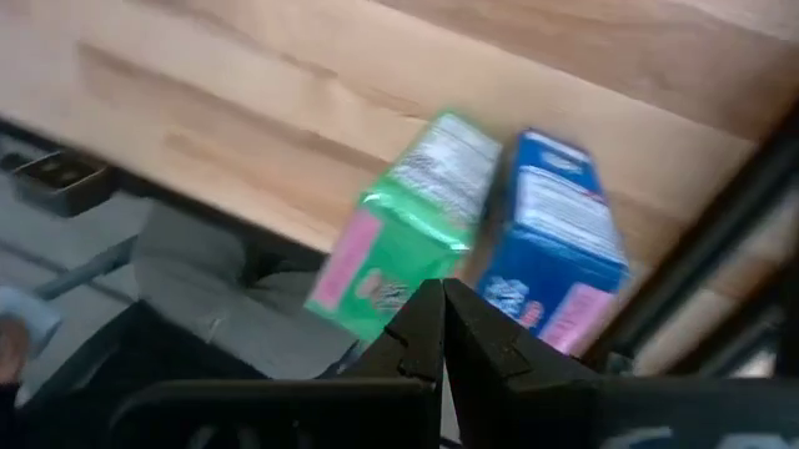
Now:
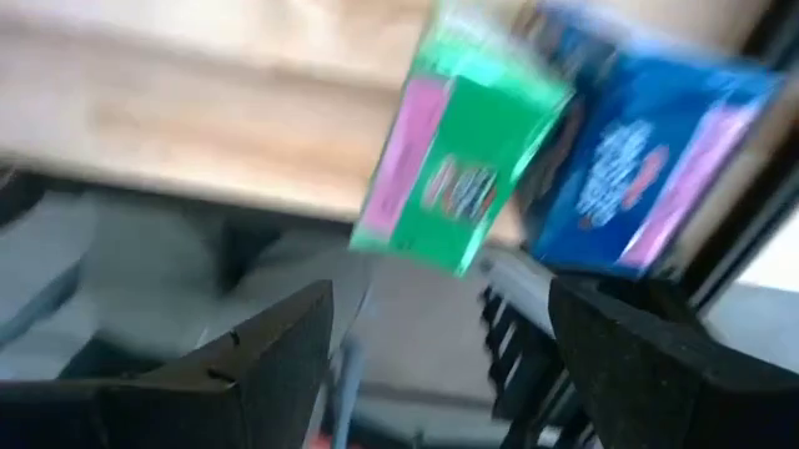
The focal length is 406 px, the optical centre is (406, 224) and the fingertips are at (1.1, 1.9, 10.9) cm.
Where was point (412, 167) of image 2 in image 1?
[350, 269]
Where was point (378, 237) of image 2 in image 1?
[326, 307]
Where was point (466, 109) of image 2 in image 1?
[391, 241]
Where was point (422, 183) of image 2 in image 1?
[357, 281]
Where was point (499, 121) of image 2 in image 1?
[415, 254]
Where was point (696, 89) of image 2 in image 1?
[562, 268]
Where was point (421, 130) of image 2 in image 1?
[358, 246]
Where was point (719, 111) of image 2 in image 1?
[586, 286]
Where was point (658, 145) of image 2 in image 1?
[534, 301]
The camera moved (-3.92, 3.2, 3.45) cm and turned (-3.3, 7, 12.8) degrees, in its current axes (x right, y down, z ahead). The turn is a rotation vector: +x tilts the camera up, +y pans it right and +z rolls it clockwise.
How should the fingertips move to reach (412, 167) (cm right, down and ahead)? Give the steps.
Match in image 1: (350, 269)
Lens distortion: small
With the camera's turn undone = (350, 269) rotated by (3.3, -7, -12.8) degrees = (308, 263)
Shift in x = 308 - 412 = -104 px
Pixels from centre = 308 - 406 = -98 px
Depth = (focal length × move right - pixels from centre × move ahead) / shift = (406 × (-3.92) - (-98) × 3.45) / (-104) = (-1591.52 - (-338.1)) / (-104) = -1253.42 / (-104) = 12.1 cm
Right of the camera = (x - centre x) × depth / focal length = (412 - 406) × 12.1 / 406 = 0.2 cm
Down from the camera = (y - centre y) × depth / focal length = (167 - 224) × 12.1 / 406 = -1.7 cm
Offset = (right, down, depth) - fingertips = (0.2, -1.7, 12.1) - (1.1, 1.9, 10.9) = (-0.9, -3.6, 1.2) cm
Is that point where the fingertips would close? no
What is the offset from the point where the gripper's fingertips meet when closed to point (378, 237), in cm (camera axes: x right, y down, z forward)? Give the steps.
Match in image 1: (326, 307)
Lens distortion: small
With the camera's turn undone = (326, 307) rotated by (3.3, -7, -12.8) degrees = (293, 307)
Shift in x = 293 - 378 = -85 px
Pixels from centre = 293 - 406 = -113 px
Depth = (focal length × move right - pixels from centre × move ahead) / shift = (406 × (-3.92) - (-113) × 3.45) / (-85) = (-1591.52 - (-389.85)) / (-85) = -1201.67 / (-85) = 14.1 cm
Right of the camera = (x - centre x) × depth / focal length = (378 - 406) × 14.1 / 406 = -1.0 cm
Down from the camera = (y - centre y) × depth / focal length = (237 - 224) × 14.1 / 406 = 0.5 cm
Offset = (right, down, depth) - fingertips = (-1.0, 0.5, 14.1) - (1.1, 1.9, 10.9) = (-2.1, -1.4, 3.2) cm
Is that point where the fingertips would close? no
